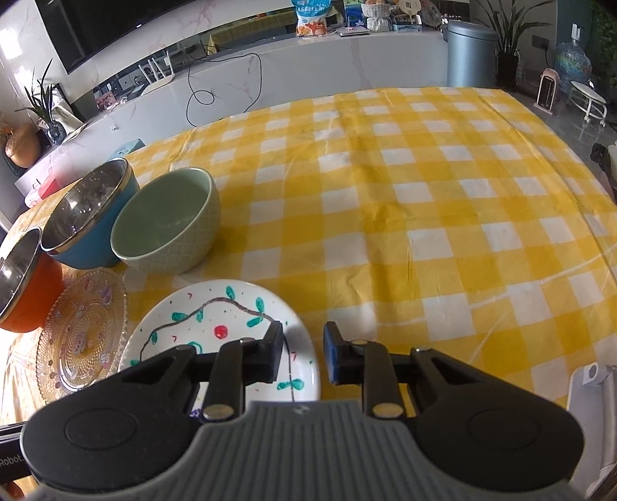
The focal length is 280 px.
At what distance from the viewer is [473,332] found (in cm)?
15.6

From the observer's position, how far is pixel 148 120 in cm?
125.8

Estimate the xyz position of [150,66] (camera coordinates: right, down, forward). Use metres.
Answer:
(-0.849, -1.085, 1.182)

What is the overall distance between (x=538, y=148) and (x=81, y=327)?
537 mm

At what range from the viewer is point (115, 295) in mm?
219

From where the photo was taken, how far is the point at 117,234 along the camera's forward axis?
0.198 meters

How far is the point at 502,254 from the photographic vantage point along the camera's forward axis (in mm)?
181

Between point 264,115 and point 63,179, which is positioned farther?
point 63,179

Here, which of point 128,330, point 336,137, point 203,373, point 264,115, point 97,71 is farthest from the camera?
point 97,71

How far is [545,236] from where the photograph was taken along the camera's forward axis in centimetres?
18.0

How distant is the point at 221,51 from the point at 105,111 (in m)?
0.784

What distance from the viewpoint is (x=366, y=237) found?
215 millimetres

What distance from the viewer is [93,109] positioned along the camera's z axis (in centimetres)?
136.5

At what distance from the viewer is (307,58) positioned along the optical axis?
1089 millimetres

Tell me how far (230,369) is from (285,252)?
15.1 centimetres

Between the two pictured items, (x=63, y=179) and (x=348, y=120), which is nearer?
(x=348, y=120)

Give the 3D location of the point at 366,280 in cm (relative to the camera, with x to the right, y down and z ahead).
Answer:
(4.3, 1.4, 19.4)

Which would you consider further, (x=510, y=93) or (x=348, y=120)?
(x=510, y=93)

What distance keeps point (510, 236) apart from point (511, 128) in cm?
19.6

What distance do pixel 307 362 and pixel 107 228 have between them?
202 millimetres

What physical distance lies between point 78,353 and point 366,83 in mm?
1454

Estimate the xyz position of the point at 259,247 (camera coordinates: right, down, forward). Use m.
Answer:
(-0.035, -0.010, 0.230)

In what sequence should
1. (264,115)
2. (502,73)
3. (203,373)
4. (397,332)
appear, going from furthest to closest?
(502,73) → (264,115) → (397,332) → (203,373)
